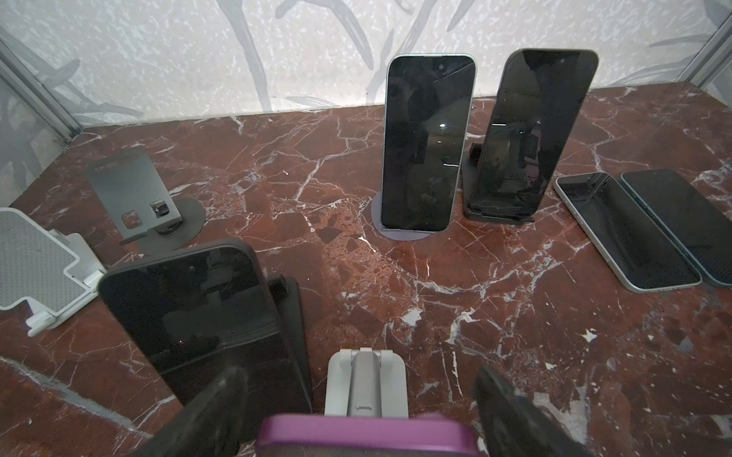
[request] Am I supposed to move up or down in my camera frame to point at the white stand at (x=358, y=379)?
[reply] Down
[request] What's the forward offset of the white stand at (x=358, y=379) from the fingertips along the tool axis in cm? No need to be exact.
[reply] 6 cm
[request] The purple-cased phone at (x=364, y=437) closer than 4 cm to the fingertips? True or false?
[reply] True
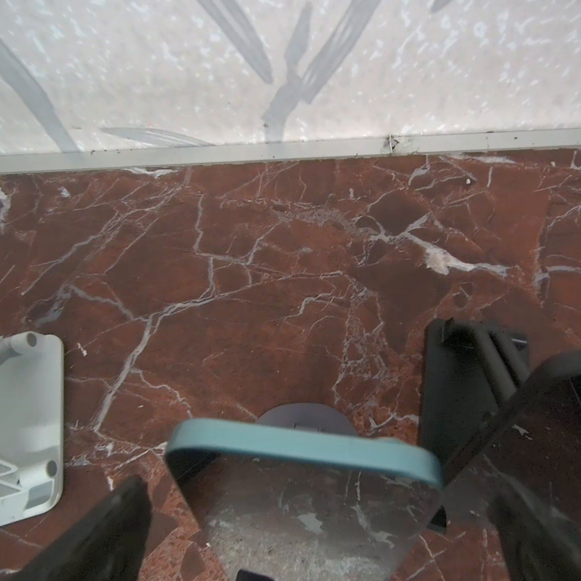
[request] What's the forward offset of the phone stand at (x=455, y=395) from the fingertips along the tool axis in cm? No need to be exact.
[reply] 12 cm
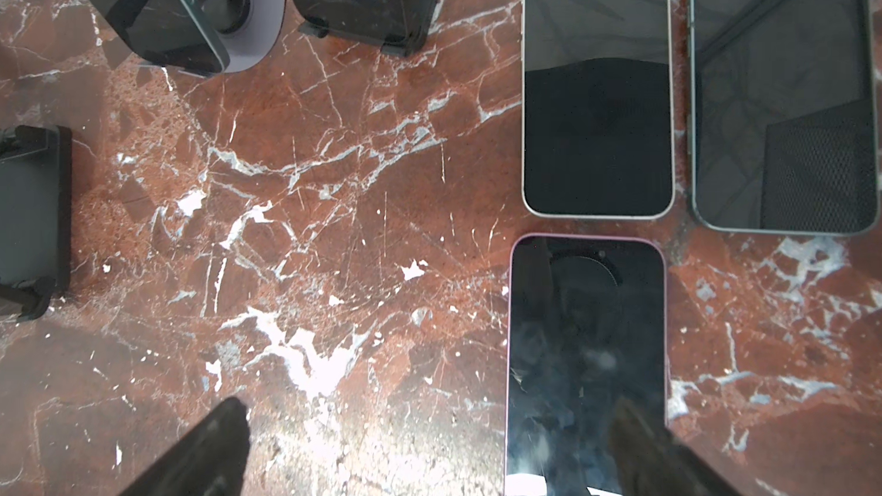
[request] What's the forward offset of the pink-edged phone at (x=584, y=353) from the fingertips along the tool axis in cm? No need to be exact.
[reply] 8 cm
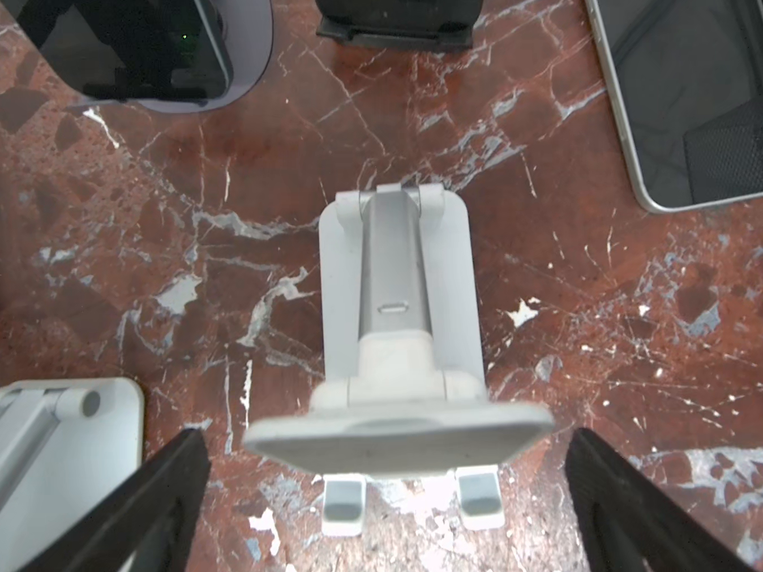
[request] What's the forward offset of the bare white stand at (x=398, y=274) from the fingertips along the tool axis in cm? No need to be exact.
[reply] 4 cm
